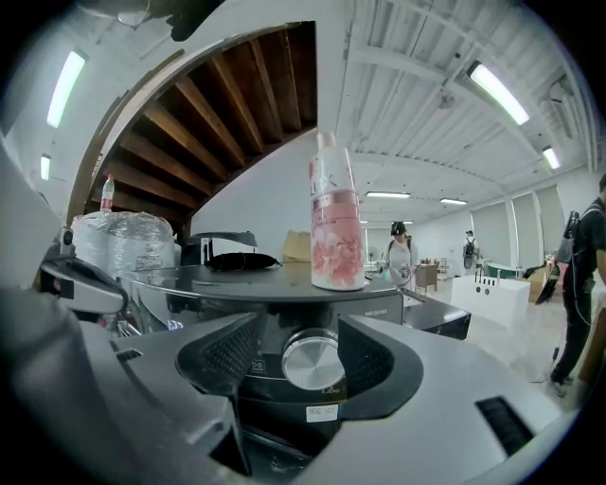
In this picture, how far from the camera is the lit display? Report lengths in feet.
This photo doesn't show any lit display.

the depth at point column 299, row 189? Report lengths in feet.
5.1 feet

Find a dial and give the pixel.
column 311, row 360

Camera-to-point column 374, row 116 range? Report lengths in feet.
4.4 feet

